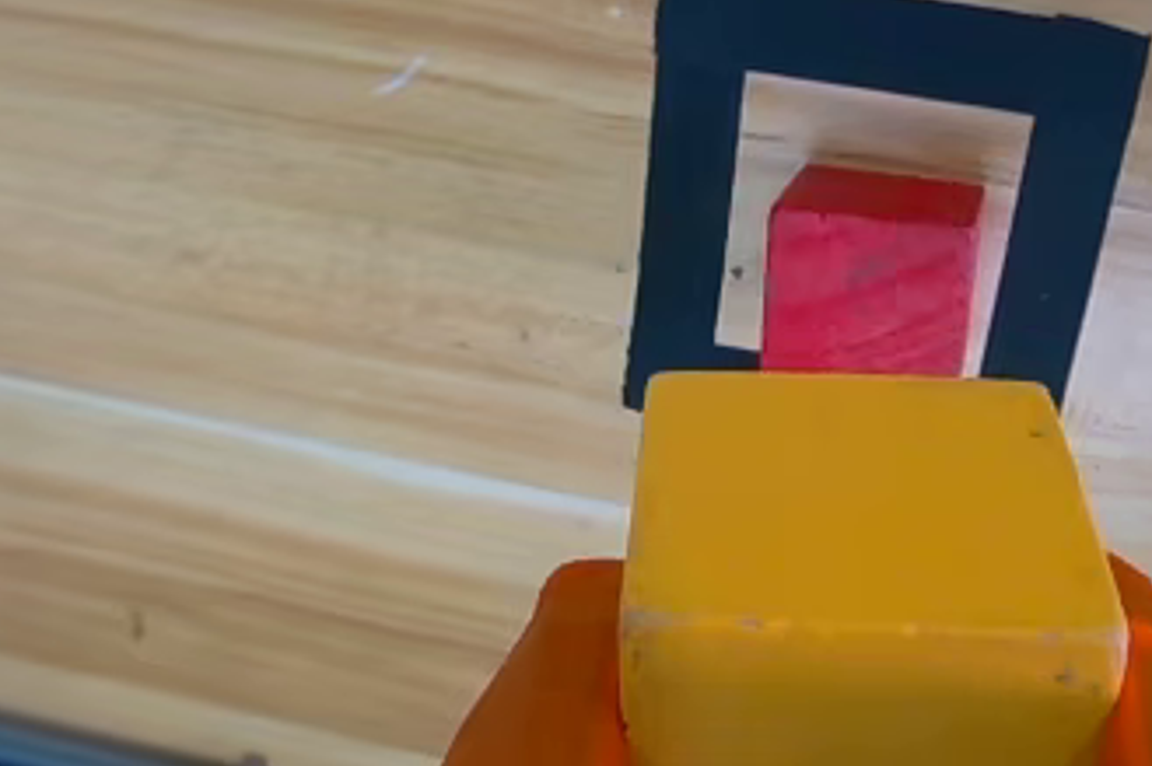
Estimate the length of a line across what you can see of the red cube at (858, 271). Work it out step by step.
Real size: about 4.0 cm
Endpoints: (768, 265), (975, 279)
Size in pixels = sqrt((975 - 768)^2 + (279 - 265)^2) = 207 px
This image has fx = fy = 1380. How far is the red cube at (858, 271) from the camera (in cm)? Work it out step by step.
Distance = focal length * real size / size in pixels = 1380 * 4.0 / 207 = 26.7 cm
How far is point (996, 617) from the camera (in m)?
0.121
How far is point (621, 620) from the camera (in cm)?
12.0
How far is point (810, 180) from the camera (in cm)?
28.6
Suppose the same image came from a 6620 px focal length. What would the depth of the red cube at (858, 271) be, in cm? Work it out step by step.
Distance = focal length * real size / size in pixels = 6620 * 4.0 / 207 = 127.9 cm
